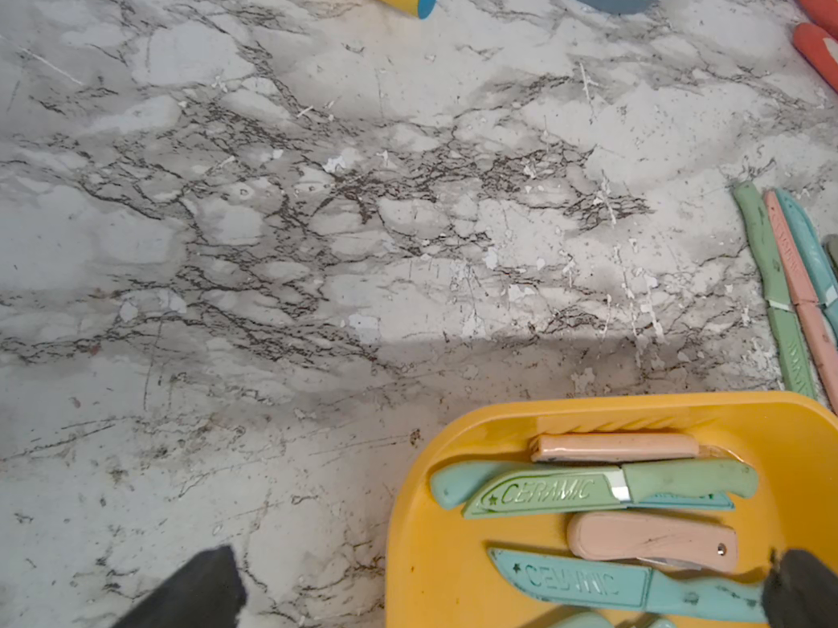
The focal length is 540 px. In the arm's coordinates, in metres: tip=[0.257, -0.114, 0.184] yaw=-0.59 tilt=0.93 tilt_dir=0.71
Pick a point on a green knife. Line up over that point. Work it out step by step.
Green knife: at (546, 487)
Spot straight below the gripper: (364, 541)
Offset right in the image: about 0.081 m
Offset up in the image: about 0.022 m
Image right, in the arm's axes = (cos(yaw), sin(yaw)) = (cos(-0.59), sin(-0.59)) = (0.831, -0.556)
Image up, in the arm's axes = (-sin(yaw), cos(yaw)) = (0.556, 0.831)
Move = offset right * image right + offset up * image up = 0.081 * (0.831, -0.556) + 0.022 * (0.556, 0.831) = (0.080, -0.027) m
New position = tip + move = (0.257, -0.114) + (0.080, -0.027) = (0.337, -0.141) m
Length of the move = sqrt(0.080^2 + (-0.027)^2) = 0.084 m
Lined up before moving (within 0.02 m)? 0.084 >= 0.02, so no
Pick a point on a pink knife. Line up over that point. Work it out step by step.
Pink knife: at (803, 295)
Spot straight below the gripper: (364, 541)
Offset right in the image: about 0.288 m
Offset up in the image: about 0.143 m
Image right, in the arm's axes = (cos(yaw), sin(yaw)) = (cos(-0.59), sin(-0.59)) = (0.831, -0.556)
Image up, in the arm's axes = (-sin(yaw), cos(yaw)) = (0.556, 0.831)
Move = offset right * image right + offset up * image up = 0.288 * (0.831, -0.556) + 0.143 * (0.556, 0.831) = (0.319, -0.041) m
New position = tip + move = (0.257, -0.114) + (0.319, -0.041) = (0.576, -0.155) m
Length of the move = sqrt(0.319^2 + (-0.041)^2) = 0.322 m
Lined up before moving (within 0.02 m)? 0.322 >= 0.02, so no
